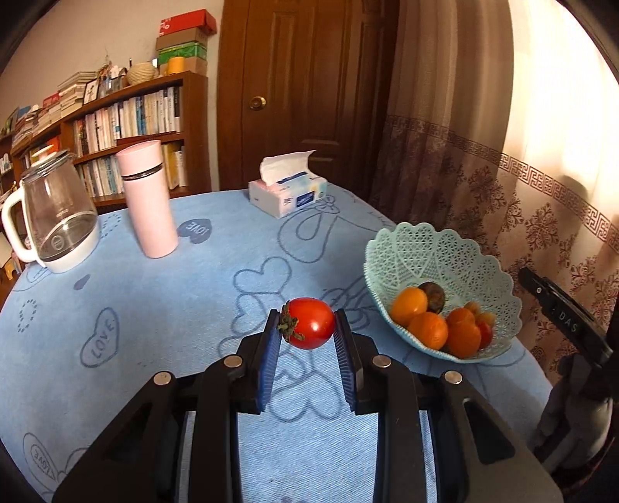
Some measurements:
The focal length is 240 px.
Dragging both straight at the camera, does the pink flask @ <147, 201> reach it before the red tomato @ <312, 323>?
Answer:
no
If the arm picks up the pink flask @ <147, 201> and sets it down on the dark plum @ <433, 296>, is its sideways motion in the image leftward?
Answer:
no
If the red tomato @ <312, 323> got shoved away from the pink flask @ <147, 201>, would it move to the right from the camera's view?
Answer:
yes
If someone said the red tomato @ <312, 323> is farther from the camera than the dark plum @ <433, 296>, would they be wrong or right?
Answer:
wrong
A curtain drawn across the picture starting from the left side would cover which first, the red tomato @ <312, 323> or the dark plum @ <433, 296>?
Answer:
the red tomato
